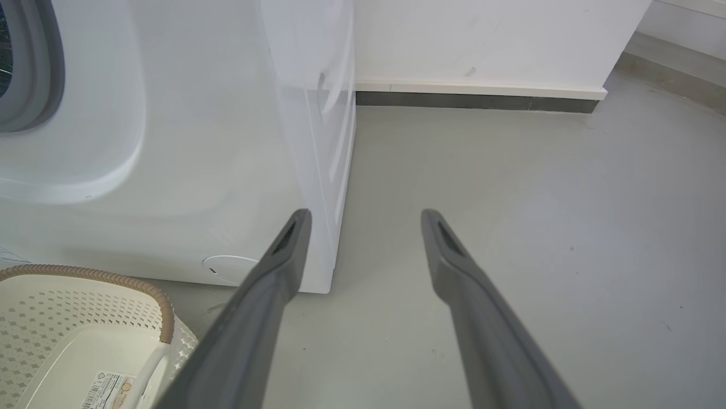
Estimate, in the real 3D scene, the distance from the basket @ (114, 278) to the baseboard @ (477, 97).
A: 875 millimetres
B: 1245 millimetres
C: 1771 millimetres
A
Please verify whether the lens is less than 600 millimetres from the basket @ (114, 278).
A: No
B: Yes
B
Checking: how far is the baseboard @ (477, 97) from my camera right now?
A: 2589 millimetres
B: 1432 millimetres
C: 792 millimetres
C
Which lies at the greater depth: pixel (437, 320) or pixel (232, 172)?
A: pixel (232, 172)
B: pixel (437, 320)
B
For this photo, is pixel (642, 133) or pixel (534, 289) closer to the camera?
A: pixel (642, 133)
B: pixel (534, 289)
B
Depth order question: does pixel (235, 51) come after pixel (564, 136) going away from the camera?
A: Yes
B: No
B
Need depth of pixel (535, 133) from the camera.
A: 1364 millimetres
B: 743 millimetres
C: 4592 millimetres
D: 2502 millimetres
B
